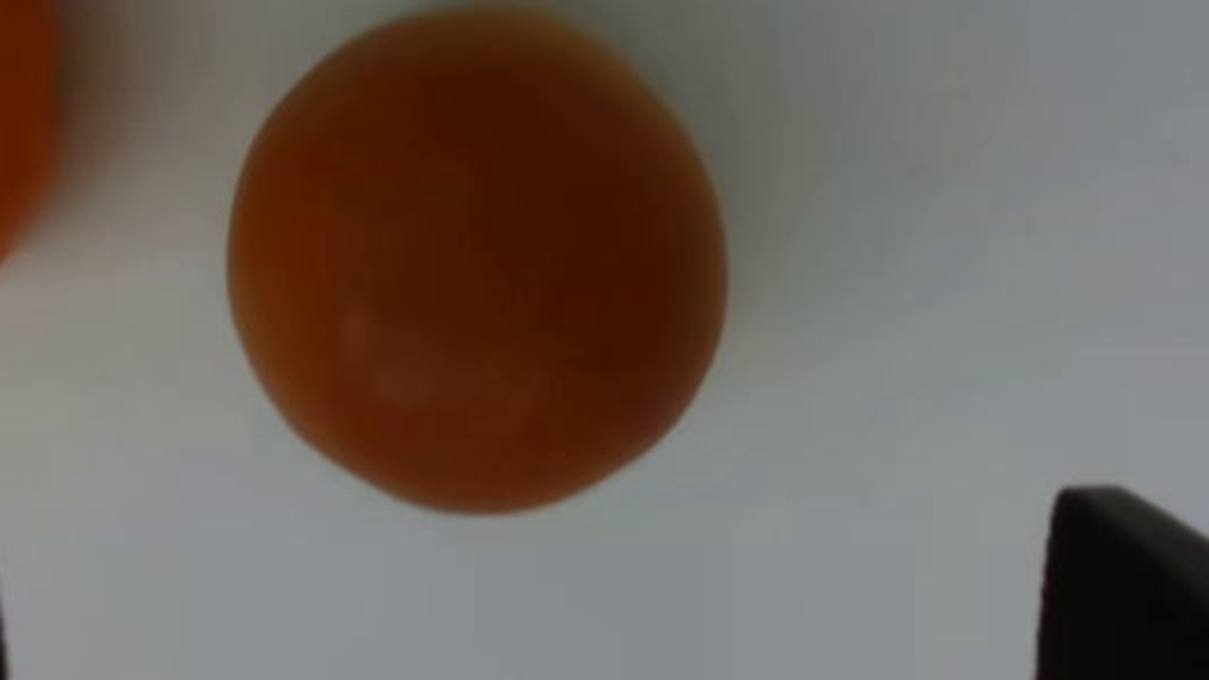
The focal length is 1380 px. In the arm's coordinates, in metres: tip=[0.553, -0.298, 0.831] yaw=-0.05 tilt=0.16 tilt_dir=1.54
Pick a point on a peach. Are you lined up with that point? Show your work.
Peach: at (481, 256)
Where the gripper would land: (510, 404)
Gap right in the picture ≈ -0.004 m
Gap up in the picture ≈ 0.017 m
Picture right, in the arm's axes = (cos(yaw), sin(yaw)) = (cos(-0.05), sin(-0.05)) = (0.999, -0.050)
Picture up, in the arm's axes = (-sin(yaw), cos(yaw)) = (0.050, 0.999)
Move = gap right × picture right + gap up × picture up = -0.004 × (0.999, -0.050) + 0.017 × (0.050, 0.999) = (-0.003, 0.017) m
Goal = tip + move = (0.553, -0.298) + (-0.003, 0.017) = (0.550, -0.281) m
Length of the move = √((-0.003)² + 0.017²) = 0.017 m
Lined up (within 0.02 m)? 0.017 < 0.02, so yes
